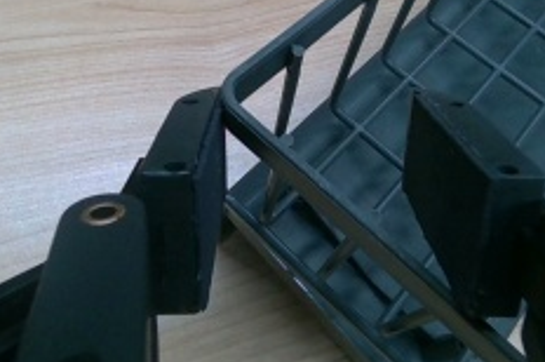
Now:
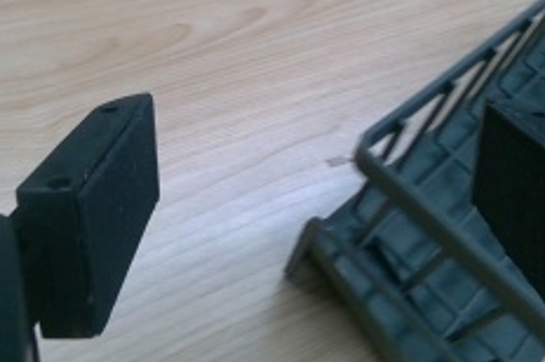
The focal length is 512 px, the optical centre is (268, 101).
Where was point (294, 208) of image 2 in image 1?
hidden
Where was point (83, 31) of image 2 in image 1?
out of view
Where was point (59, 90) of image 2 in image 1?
[245, 27]
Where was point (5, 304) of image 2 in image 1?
on the gripper
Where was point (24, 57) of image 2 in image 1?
out of view
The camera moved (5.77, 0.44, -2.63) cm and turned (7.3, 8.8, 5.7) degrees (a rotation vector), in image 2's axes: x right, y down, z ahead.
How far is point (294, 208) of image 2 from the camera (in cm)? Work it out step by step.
Same point in image 1: hidden, so can't triangulate
Depth by eye ≈ 24.0 cm
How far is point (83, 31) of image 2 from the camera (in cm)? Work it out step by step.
Same point in image 1: out of view, so can't triangulate
Depth by eye ≈ 28.6 cm
